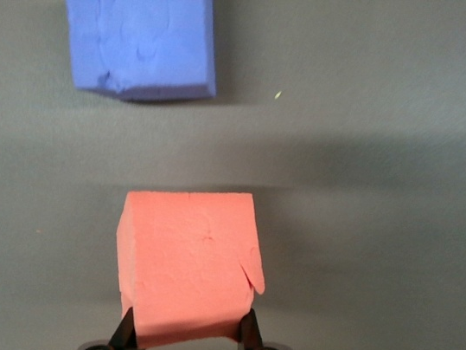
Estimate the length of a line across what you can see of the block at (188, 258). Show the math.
Physical span ≈ 5.9 cm
Endpoints: (183, 193), (196, 337)
Span in pixels = √((196 - 183)² + (337 - 193)²) = 145 px
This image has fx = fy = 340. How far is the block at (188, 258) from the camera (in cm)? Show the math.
Distance from the camera = focal length · physical span / span in pixels = 340 · 5.9 / 145 = 13.8 cm
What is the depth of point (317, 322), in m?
0.234
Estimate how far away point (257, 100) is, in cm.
20.4
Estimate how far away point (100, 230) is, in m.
0.230
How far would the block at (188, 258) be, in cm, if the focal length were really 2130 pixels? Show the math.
Distance from the camera = focal length · physical span / span in pixels = 2130 · 5.9 / 145 = 86.7 cm
